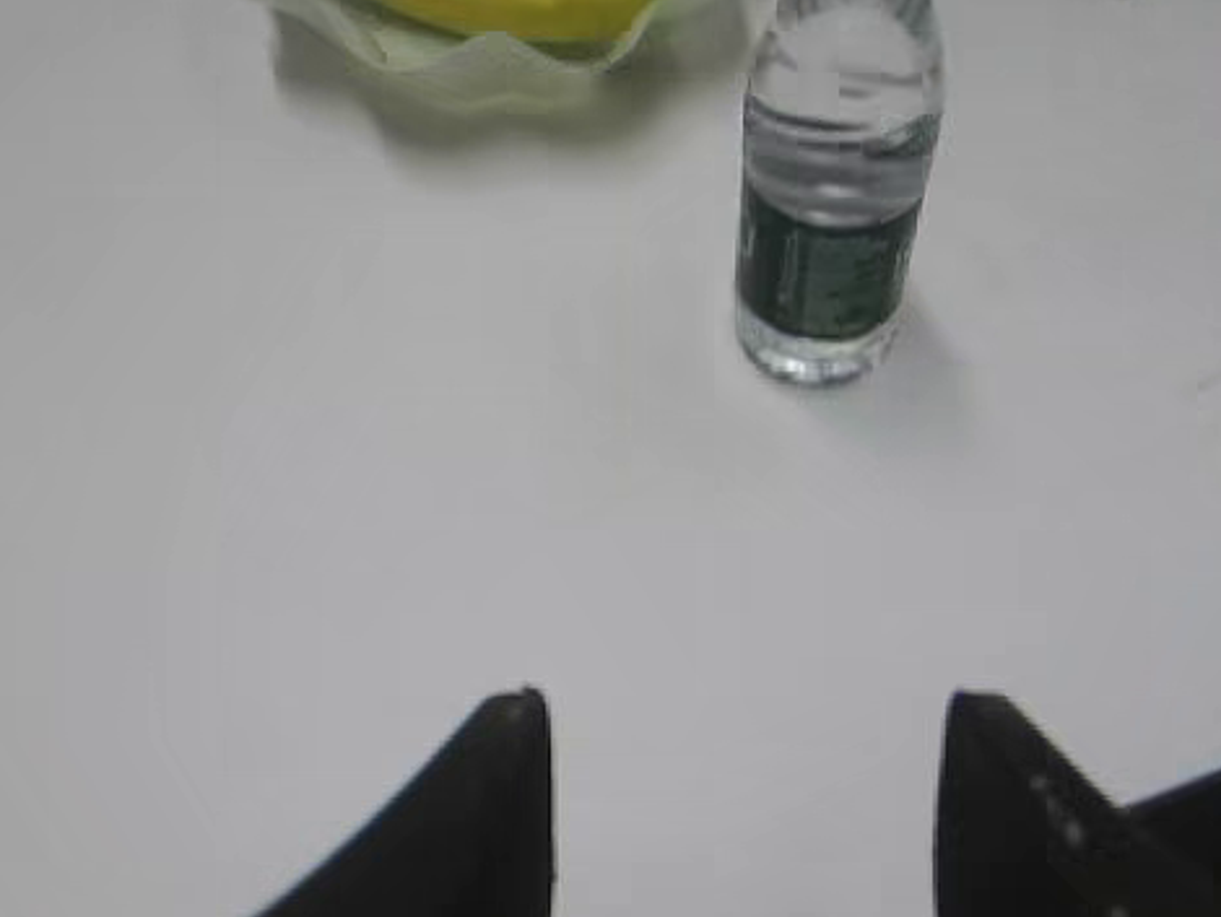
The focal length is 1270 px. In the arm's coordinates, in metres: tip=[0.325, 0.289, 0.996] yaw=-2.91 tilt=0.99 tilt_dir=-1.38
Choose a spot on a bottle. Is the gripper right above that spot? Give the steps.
Bottle: at (840, 154)
Where the gripper would land: below the image
Gap right in the image ≈ 0.040 m
Gap up in the image ≈ 0.235 m
Image right, in the arm's axes = (cos(yaw), sin(yaw)) = (cos(-2.91), sin(-2.91)) = (-0.973, -0.230)
Image up, in the arm's axes = (-sin(yaw), cos(yaw)) = (0.230, -0.973)
Move = gap right * image right + gap up * image up = 0.040 * (-0.973, -0.230) + 0.235 * (0.230, -0.973) = (0.015, -0.238) m
Goal = tip + move = (0.325, 0.289) + (0.015, -0.238) = (0.340, 0.051) m
Length of the move = sqrt(0.015^2 + (-0.238)^2) = 0.238 m
Lined up (within 0.02 m)? 0.238 >= 0.02, so no
